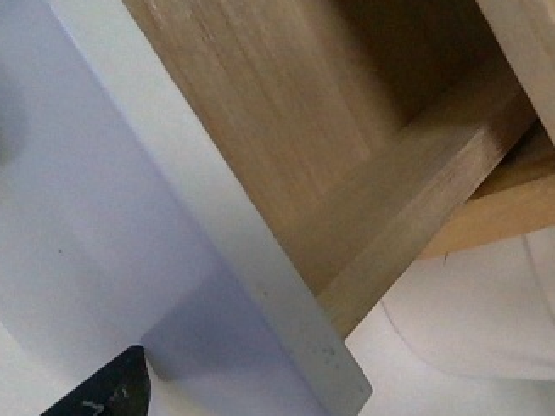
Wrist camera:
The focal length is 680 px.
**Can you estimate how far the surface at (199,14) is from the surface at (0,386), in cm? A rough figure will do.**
Roughly 15 centimeters.

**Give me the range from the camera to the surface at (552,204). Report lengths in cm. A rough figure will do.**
Roughly 14 centimeters.

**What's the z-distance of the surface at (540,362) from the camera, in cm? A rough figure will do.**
Roughly 31 centimeters.

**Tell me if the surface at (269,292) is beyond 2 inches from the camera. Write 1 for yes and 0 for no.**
1

